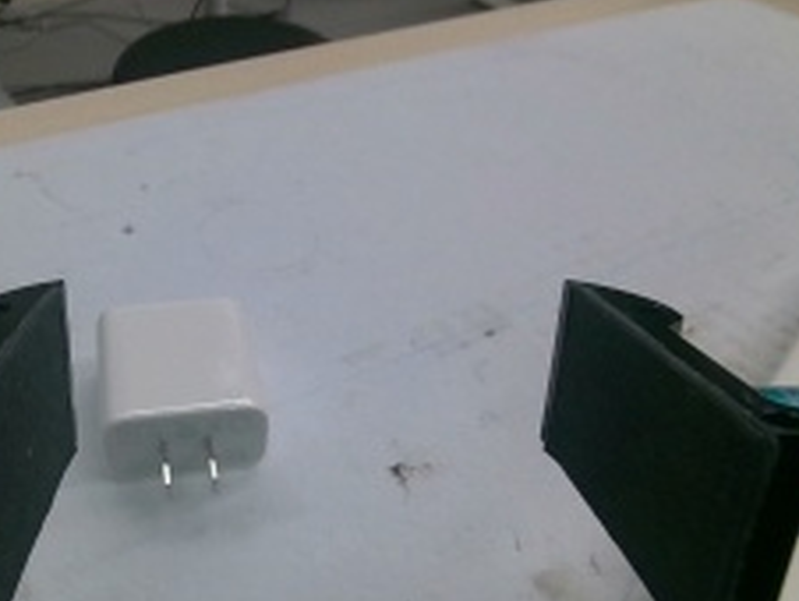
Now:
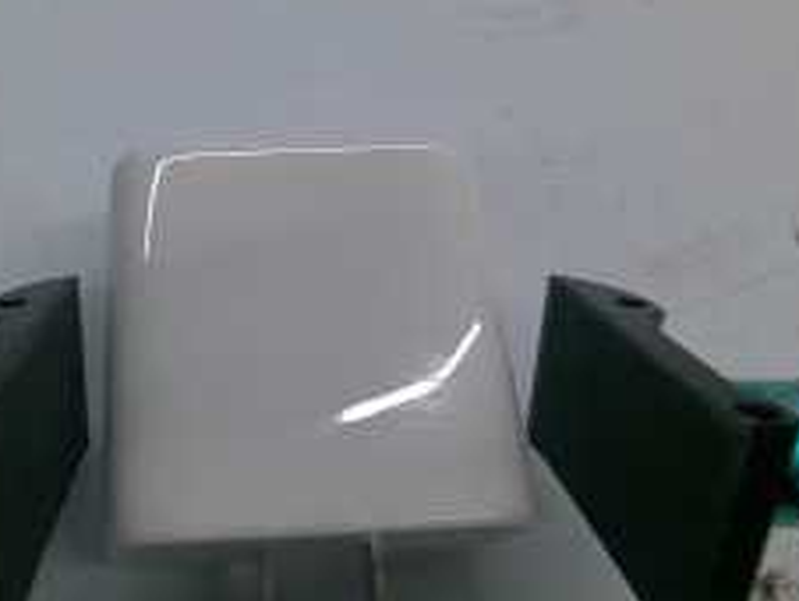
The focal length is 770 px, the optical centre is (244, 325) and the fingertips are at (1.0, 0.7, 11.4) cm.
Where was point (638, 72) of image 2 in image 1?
[338, 287]
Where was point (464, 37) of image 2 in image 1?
[258, 279]
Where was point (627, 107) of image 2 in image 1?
[333, 300]
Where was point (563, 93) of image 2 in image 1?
[304, 297]
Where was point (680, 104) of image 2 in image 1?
[358, 297]
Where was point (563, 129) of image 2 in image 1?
[304, 310]
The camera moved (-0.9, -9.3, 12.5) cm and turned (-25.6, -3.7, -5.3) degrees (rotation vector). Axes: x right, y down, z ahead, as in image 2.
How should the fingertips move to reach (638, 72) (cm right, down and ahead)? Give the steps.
Same point in image 1: (338, 287)
Lens distortion: small
Without the rotation = (338, 287) rotated by (25.6, 3.7, 5.3) degrees = (427, -80)
Disparity in x = 427 − 638 = -211 px
Pixels from centre = 427 − 244 = 183 px
Depth = (focal length × move right − pixels from centre × move ahead) ÷ disparity = (770 × (-0.9) − 183 × 12.5) ÷ (-211) = (-693 − 2287.5) ÷ (-211) = -2980.5 ÷ (-211) = 14.1 cm
Right of the camera = (x − centre x) × depth ÷ focal length = (638 − 244) × 14.1 ÷ 770 = 7.2 cm
Down from the camera = (y − centre y) × depth ÷ focal length = (72 − 325) × 14.1 ÷ 770 = -4.6 cm
From the fingertips = (right, down, depth) − fingertips = (7.2, -4.6, 14.1) − (1.0, 0.7, 11.4) = (6.2, -5.3, 2.7) cm
Between the fingers? no
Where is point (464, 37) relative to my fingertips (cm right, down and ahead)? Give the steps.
Same point in image 1: (258, 279)
Lens distortion: small
Without the rotation = (258, 279) rotated by (25.6, 3.7, 5.3) degrees = (337, -98)
Disparity in y = -98 − 37 = -135 px
Pixels from centre = -98 − 325 = -423 px
Depth = (focal length × move down − pixels from centre × move ahead) ÷ disparity = (770 × (-9.3) − (-423) × 12.5) ÷ (-135) = (-7161 − (-5287.5)) ÷ (-135) = -1873.5 ÷ (-135) = 13.9 cm
Right of the camera = (x − centre x) × depth ÷ focal length = (464 − 244) × 13.9 ÷ 770 = 4.0 cm
Down from the camera = (y − centre y) × depth ÷ focal length = (37 − 325) × 13.9 ÷ 770 = -5.2 cm
From the fingertips = (right, down, depth) − fingertips = (4.0, -5.2, 13.9) − (1.0, 0.7, 11.4) = (3.0, -5.9, 2.5) cm
Between the fingers? no
